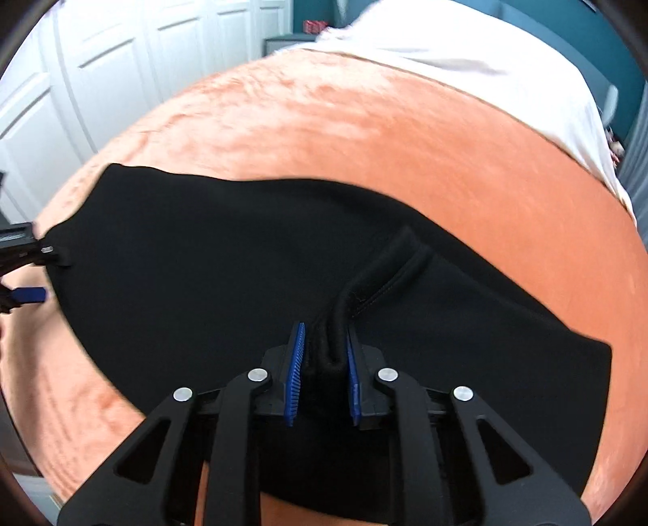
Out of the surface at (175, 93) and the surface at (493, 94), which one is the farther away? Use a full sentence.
Between the surface at (175, 93) and the surface at (493, 94), the one lying at greater depth is the surface at (175, 93).

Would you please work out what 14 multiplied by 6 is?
14 multiplied by 6 is 84.

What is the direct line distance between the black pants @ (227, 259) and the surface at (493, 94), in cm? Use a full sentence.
From the black pants @ (227, 259) to the surface at (493, 94) it is 90.5 cm.

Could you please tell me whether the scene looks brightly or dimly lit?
Brightly lit.

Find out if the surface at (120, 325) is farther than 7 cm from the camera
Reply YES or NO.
YES

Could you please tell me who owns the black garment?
I'm afraid the photo can't tell me who owns it.

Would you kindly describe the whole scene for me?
A black garment lies spread out on an orange, velvety surface, with a dark gripper with blue pads reaching in from the bottom of the view. Behind it are white panelled doors, a teal wall and a bed with white bedding. Part of another dark gripper with a blue tip shows at the left edge.

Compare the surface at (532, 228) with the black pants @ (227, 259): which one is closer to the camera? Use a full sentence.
From the camera's viewpoint, the closer of the surface at (532, 228) and the black pants @ (227, 259) is the black pants @ (227, 259).

